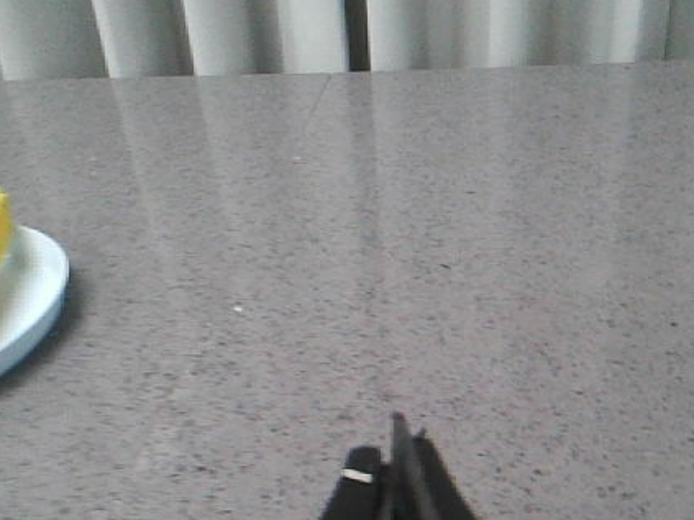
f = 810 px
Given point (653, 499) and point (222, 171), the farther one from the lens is point (222, 171).
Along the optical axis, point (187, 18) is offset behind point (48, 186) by 18.7 cm.
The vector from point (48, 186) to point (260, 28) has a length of 29.4 cm.
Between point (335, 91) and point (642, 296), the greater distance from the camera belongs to point (335, 91).
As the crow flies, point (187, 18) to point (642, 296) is 53.6 cm.
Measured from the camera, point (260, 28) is 79.4 cm away.
